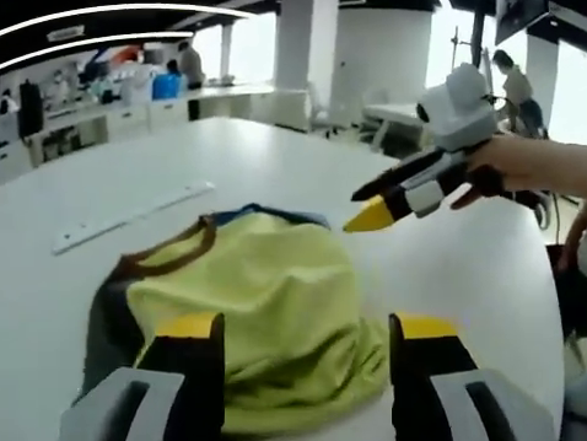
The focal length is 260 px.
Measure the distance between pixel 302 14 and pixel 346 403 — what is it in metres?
4.396

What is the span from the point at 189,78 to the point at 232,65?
6.215ft

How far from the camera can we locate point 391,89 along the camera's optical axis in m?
3.756

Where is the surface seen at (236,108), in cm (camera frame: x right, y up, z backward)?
(-67.3, 128.4, -277.9)

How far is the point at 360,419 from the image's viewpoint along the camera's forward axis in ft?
0.440

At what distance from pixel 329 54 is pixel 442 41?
192.0 centimetres

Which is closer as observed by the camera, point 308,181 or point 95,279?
point 95,279

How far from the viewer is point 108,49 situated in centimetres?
375.6

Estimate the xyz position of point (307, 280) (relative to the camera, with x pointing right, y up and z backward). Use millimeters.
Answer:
(9, -40, -170)

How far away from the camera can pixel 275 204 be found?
0.393 meters

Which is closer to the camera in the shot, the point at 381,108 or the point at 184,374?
the point at 184,374

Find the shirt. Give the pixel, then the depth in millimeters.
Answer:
(257, 305), 165 millimeters

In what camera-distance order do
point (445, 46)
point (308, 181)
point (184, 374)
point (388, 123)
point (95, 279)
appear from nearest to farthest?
point (184, 374) → point (95, 279) → point (308, 181) → point (388, 123) → point (445, 46)

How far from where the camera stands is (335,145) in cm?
70.1

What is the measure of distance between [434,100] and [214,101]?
2954mm

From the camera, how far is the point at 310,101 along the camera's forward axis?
3328mm

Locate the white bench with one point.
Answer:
[11,284]

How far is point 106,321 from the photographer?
0.597 feet

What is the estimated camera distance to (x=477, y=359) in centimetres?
16.4
